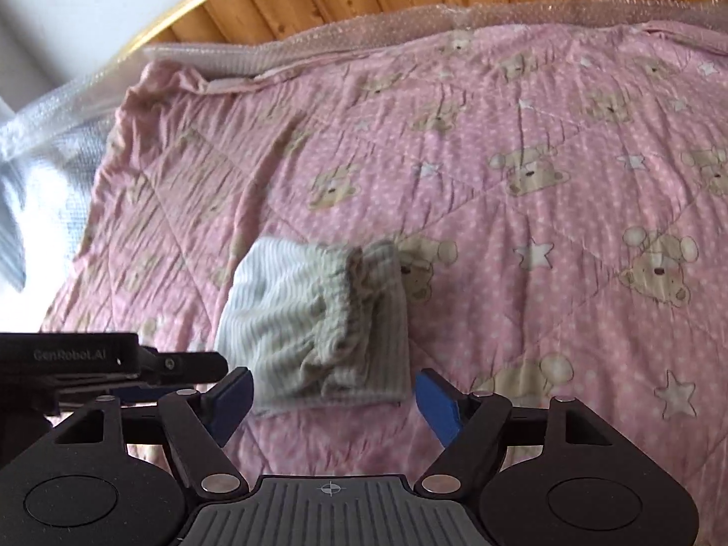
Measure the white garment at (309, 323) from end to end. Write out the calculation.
Physical span: about 10.0 cm
Opposite edges: (306, 244), (314, 406)
Apparent span = sqrt((314 - 306)^2 + (406 - 244)^2) = 162 px
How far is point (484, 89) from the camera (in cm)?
33.5
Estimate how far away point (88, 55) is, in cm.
57.7
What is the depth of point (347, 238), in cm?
29.3
